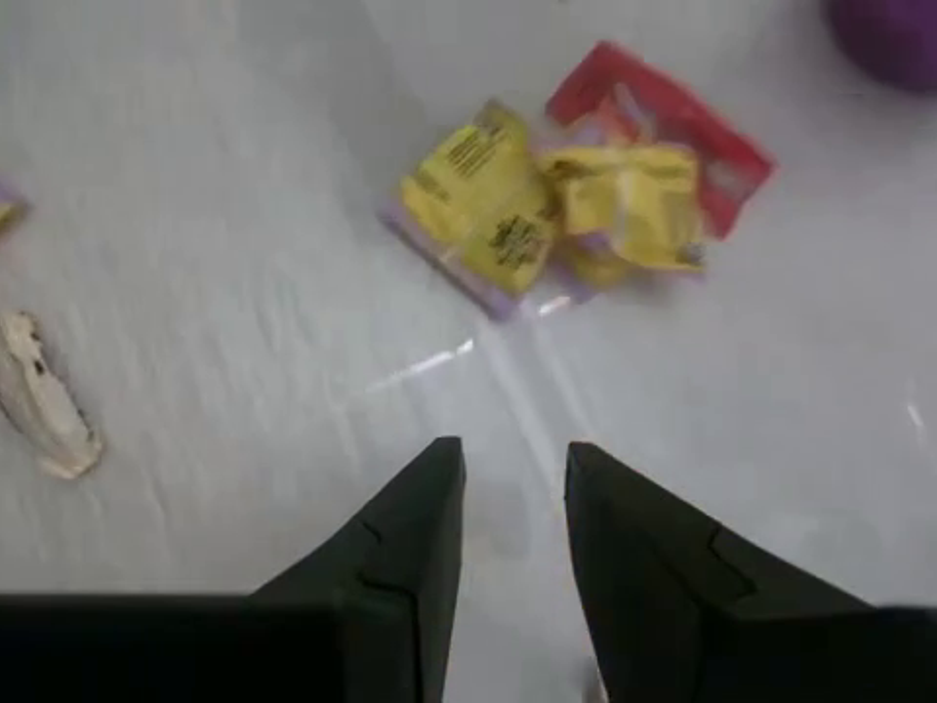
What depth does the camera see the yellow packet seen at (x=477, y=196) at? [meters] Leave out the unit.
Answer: 0.292
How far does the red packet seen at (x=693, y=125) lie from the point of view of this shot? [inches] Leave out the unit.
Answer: 12.4
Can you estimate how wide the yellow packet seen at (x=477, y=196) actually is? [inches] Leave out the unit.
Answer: 2.9
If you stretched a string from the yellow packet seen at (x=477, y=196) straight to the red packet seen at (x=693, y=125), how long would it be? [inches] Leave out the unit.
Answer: 4.7
